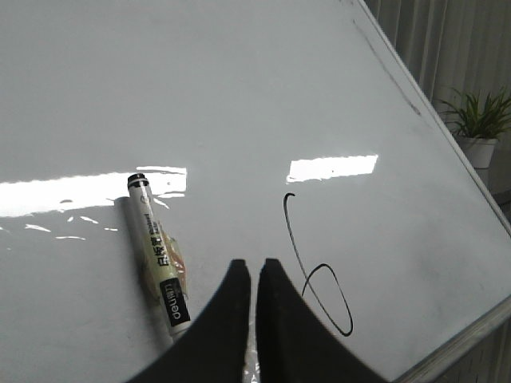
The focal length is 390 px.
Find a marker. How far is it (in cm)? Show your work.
Pixel: (168, 286)
Edges: (145, 260), (168, 252)
Size in the image = √((168 − 145)² + (260 − 252)²) = 24 px
Real size ≈ 1.6 cm
Depth = focal length × real size ÷ size in the image = 390 × 1.6 ÷ 24 = 26.0 cm
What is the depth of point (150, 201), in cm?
27.2
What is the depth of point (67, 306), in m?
0.228
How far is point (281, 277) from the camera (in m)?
0.100
